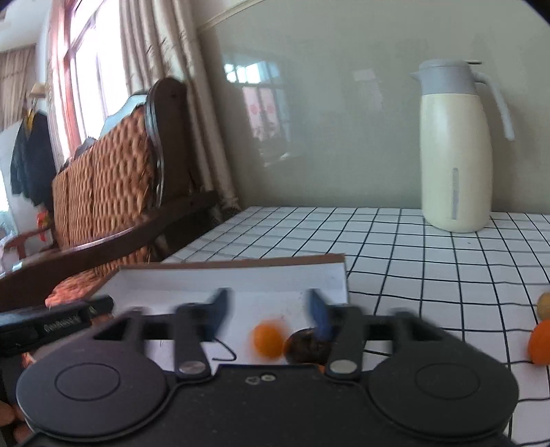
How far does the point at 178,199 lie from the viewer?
1.927 feet

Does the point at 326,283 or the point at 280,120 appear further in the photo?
the point at 280,120

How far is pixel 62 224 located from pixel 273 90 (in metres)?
1.495

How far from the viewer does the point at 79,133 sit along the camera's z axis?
4.683 feet

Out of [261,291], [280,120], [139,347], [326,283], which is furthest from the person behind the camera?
[280,120]

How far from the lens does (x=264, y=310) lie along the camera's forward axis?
0.274m

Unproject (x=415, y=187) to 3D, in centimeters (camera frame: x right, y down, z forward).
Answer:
(29.9, -9.4, 46.2)

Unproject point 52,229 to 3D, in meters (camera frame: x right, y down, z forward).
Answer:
(-1.781, -0.028, 1.537)

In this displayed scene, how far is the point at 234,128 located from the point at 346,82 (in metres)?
0.319

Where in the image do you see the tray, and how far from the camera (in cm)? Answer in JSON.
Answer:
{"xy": [241, 265], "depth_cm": 29.9}

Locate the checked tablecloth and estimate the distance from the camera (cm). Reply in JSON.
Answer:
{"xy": [413, 261], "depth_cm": 29.8}

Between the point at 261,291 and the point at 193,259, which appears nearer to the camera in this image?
the point at 261,291

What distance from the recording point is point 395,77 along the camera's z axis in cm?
39.2

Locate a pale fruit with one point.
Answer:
(545, 304)

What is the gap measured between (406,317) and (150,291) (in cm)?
35.5

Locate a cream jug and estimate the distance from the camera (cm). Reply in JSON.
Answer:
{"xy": [457, 148], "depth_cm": 28.3}

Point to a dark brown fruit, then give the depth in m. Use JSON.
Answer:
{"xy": [306, 347], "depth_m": 0.183}

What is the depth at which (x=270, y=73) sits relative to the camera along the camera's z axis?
1.724 ft

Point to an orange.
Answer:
(268,339)

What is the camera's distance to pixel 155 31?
0.545m

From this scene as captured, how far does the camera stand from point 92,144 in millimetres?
878

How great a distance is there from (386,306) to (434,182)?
22.6 cm

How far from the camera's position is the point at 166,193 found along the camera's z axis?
23.18 inches
